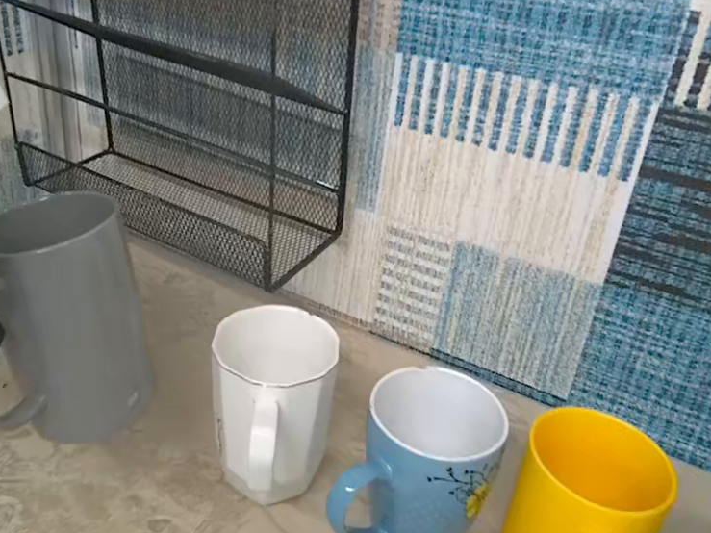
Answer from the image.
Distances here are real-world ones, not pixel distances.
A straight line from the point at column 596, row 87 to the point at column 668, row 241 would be 0.128 m long.
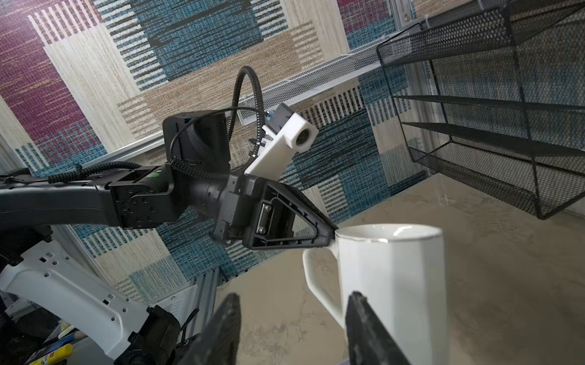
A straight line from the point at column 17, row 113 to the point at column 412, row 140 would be 1.023 m long.
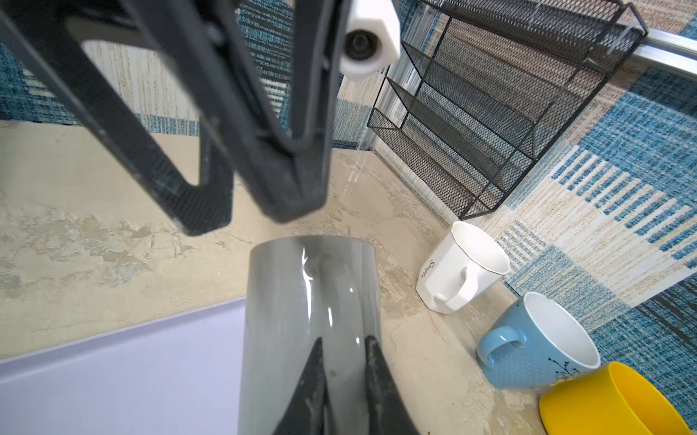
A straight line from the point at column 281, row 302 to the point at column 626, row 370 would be 0.403 m long.
